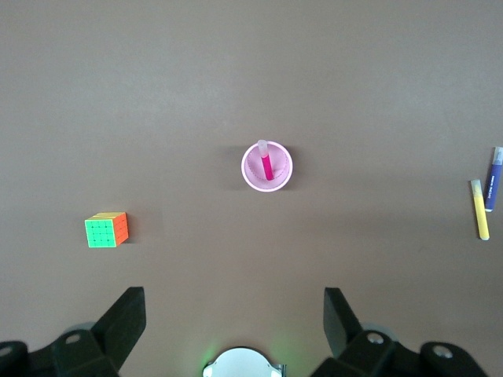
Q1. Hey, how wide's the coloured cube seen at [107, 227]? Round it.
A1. My estimate is 8 centimetres.

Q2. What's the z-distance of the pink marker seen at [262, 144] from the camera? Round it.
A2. Roughly 53 centimetres.

